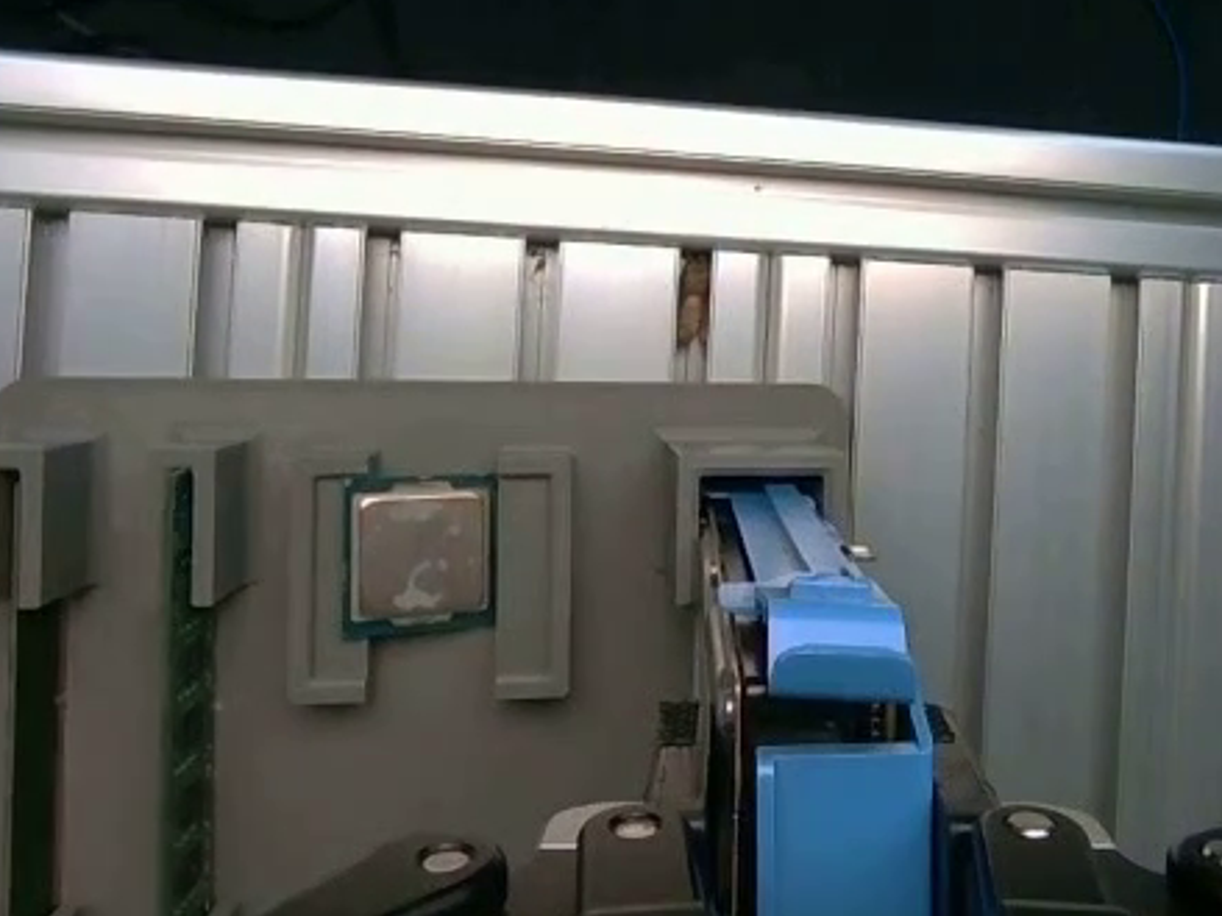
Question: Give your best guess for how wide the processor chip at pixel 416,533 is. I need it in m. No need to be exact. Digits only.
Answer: 0.03

